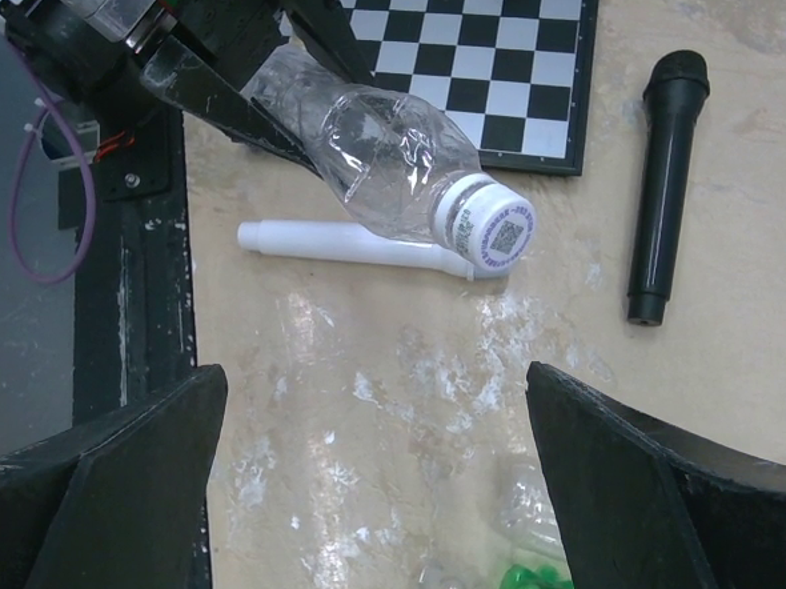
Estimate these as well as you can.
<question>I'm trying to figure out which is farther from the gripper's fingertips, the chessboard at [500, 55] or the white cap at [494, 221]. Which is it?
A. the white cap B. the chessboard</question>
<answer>B. the chessboard</answer>
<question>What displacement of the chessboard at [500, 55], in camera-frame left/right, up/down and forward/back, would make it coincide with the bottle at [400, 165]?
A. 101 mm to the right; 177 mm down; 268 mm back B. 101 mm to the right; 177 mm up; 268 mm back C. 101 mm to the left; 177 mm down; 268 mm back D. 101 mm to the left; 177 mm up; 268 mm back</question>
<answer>C. 101 mm to the left; 177 mm down; 268 mm back</answer>
